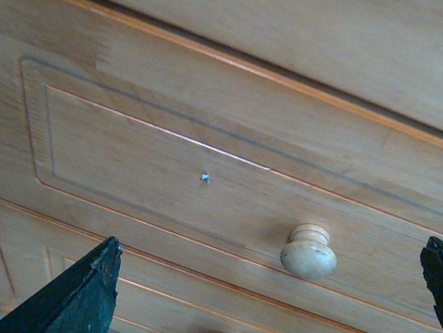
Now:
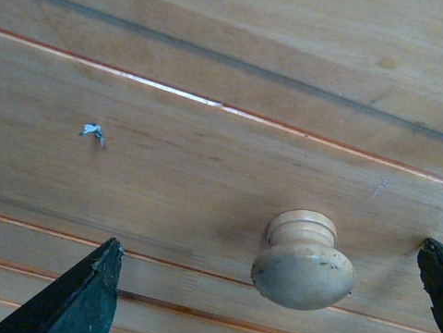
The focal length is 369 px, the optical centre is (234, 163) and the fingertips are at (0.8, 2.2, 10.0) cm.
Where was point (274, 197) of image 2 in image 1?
[295, 216]
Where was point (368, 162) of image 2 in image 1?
[343, 200]
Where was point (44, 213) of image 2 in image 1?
[162, 217]
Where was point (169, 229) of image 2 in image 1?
[234, 231]
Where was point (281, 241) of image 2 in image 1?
[297, 239]
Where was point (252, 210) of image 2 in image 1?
[282, 222]
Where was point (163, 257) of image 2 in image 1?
[227, 249]
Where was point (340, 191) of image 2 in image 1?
[330, 214]
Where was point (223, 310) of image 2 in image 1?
[259, 288]
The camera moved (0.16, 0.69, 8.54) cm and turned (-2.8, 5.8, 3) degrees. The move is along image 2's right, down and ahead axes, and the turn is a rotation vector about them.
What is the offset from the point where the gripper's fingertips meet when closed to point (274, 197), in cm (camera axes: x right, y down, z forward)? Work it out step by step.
In image 1: (295, 216)
Lens distortion: small, but the point shifts too little to triangulate reliably
Estimated depth ≈ 9.4 cm
Right of the camera = (x - centre x) * depth / focal length = (274 - 234) * 9.4 / 369 = 1.0 cm
Down from the camera = (y - centre y) * depth / focal length = (197 - 163) * 9.4 / 369 = 0.9 cm
From the fingertips = (right, down, depth) - fingertips = (1.0, 0.9, 9.4) - (0.8, 2.2, 10.0) = (0.2, -1.3, -0.6) cm
Between the fingers? maybe
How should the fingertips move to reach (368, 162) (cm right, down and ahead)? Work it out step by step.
In image 1: (343, 200)
Lens distortion: small
Corrected for the turn = (343, 200) rotated by (2.8, -5.8, -3) degrees = (304, 177)
Disparity in x = 304 - 368 = -64 px
Pixels from centre = 304 - 234 = 70 px
Depth = (focal length * move right - pixels from centre * move ahead) / disparity = (369 * 0.16 - 70 * 8.54) / (-64) = (59.04 - 597.8) / (-64) = -538.76 / (-64) = 8.4 cm
Right of the camera = (x - centre x) * depth / focal length = (368 - 234) * 8.4 / 369 = 3.1 cm
Down from the camera = (y - centre y) * depth / focal length = (162 - 163) * 8.4 / 369 = 0.0 cm
From the fingertips = (right, down, depth) - fingertips = (3.1, 0.0, 8.4) - (0.8, 2.2, 10.0) = (2.3, -2.2, -1.6) cm
Between the fingers? no
